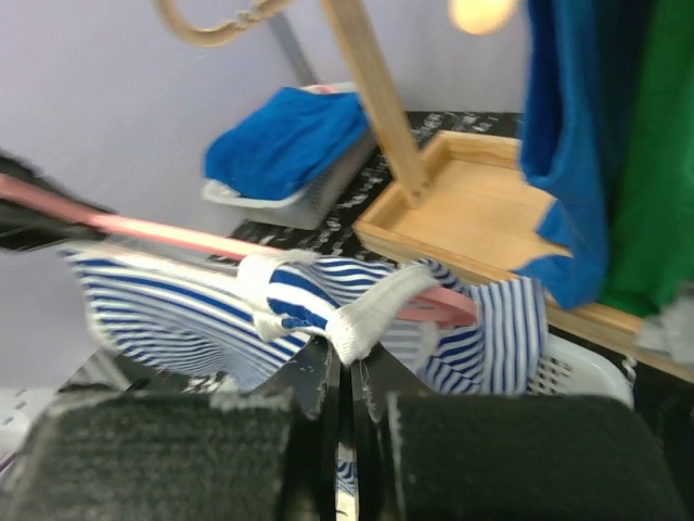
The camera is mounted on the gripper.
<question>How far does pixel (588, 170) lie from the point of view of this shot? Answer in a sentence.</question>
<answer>The z-distance from the camera to pixel (588, 170) is 24.9 centimeters.</answer>
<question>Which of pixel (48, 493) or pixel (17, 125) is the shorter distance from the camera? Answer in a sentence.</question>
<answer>Between pixel (17, 125) and pixel (48, 493), the nearer to the camera turns out to be pixel (48, 493).</answer>
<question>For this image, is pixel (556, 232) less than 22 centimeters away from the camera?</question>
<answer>no</answer>
